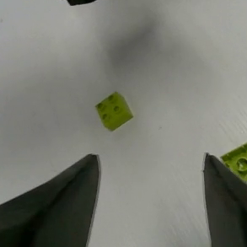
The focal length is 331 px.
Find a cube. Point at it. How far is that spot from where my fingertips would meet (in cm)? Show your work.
Where the fingertips would meet: pixel (151, 162), depth ≈ 14.9 cm
Cube: pixel (114, 110), depth ≈ 38.0 cm
Forward = object depth - fingertip depth = 38.0 - 14.9 = 23.1 cm
Right of the fingertips ≈ -5.2 cm
Down from the fingertips ≈ -3.4 cm
Distance = sqrt(forward^2 + right^2 + down^2) = sqrt(23.1^2 + (-5.2)^2 + (-3.4)^2) = 23.9 cm
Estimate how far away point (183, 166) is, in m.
0.349
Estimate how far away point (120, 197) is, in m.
0.364
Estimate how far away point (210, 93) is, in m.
0.363
